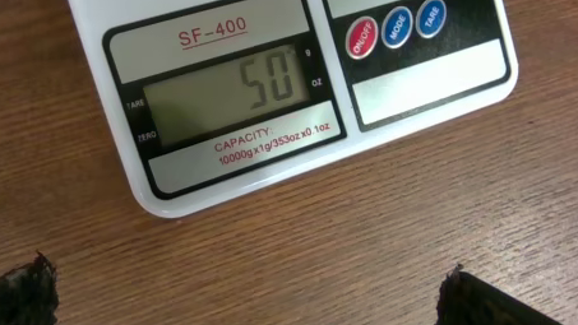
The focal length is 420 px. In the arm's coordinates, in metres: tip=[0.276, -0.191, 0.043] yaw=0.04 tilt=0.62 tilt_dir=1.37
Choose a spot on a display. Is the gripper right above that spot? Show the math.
Display: at (226, 93)
Going straight down, the gripper lands at: (226, 259)
Offset right in the image ≈ -0.004 m
Offset up in the image ≈ 0.055 m
Image right, in the arm's axes = (cos(yaw), sin(yaw)) = (cos(0.04), sin(0.04)) = (0.999, 0.040)
Image up, in the arm's axes = (-sin(yaw), cos(yaw)) = (-0.040, 0.999)
Move = offset right × image right + offset up × image up = -0.004 × (0.999, 0.040) + 0.055 × (-0.040, 0.999) = (-0.006, 0.055) m
Target = tip + move = (0.276, -0.191) + (-0.006, 0.055) = (0.270, -0.136) m
Length of the move = √((-0.006)² + 0.055²) = 0.055 m
Lined up (within 0.02 m)? 0.055 ≥ 0.02, so no
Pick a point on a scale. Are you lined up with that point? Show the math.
Scale: at (292, 42)
Going straight down, the gripper lands at: (226, 259)
Offset right in the image ≈ 0.019 m
Offset up in the image ≈ 0.074 m
Image right, in the arm's axes = (cos(yaw), sin(yaw)) = (cos(0.04), sin(0.04)) = (0.999, 0.040)
Image up, in the arm's axes = (-sin(yaw), cos(yaw)) = (-0.040, 0.999)
Move = offset right × image right + offset up × image up = 0.019 × (0.999, 0.040) + 0.074 × (-0.040, 0.999) = (0.016, 0.075) m
Target = tip + move = (0.276, -0.191) + (0.016, 0.075) = (0.292, -0.116) m
Length of the move = √(0.016² + 0.075²) = 0.077 m
Lined up (within 0.02 m)? 0.077 ≥ 0.02, so no
